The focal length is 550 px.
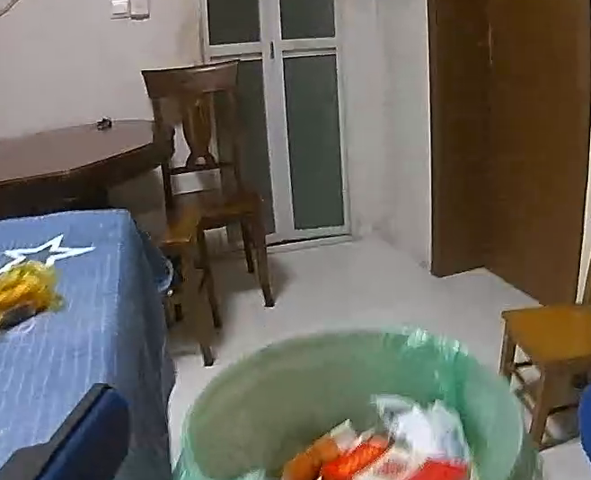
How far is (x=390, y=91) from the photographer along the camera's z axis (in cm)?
214.1

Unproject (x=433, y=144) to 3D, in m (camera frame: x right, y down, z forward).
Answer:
(0.466, -0.326, 1.818)

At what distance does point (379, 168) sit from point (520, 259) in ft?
2.680

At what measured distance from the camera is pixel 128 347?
1.386 ft

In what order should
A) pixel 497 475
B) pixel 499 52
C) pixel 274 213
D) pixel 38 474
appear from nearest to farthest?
1. pixel 38 474
2. pixel 497 475
3. pixel 499 52
4. pixel 274 213

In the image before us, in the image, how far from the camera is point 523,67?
151.0cm

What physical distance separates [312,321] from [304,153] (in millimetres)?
849

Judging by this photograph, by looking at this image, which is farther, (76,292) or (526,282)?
(526,282)

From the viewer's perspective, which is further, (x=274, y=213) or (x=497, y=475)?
(x=274, y=213)

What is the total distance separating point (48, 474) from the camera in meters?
0.084

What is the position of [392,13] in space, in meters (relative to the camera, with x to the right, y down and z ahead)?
(0.361, -0.876, 1.981)

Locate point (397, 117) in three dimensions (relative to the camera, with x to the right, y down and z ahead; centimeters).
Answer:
(39.8, -48.8, 211.8)

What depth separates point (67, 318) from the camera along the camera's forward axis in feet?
1.478

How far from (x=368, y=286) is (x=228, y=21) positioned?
116.8 cm

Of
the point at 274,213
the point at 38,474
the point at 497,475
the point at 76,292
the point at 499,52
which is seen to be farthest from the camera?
the point at 274,213

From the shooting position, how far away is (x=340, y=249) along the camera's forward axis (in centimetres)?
231.9

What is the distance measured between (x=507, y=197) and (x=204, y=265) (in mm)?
1010

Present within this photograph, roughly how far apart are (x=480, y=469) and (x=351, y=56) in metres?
2.089

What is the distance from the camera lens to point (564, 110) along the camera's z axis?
53.25 inches

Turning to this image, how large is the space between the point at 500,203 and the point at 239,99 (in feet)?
3.571

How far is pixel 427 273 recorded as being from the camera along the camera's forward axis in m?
2.006

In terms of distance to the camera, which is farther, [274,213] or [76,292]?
[274,213]

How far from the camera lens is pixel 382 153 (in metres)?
2.326
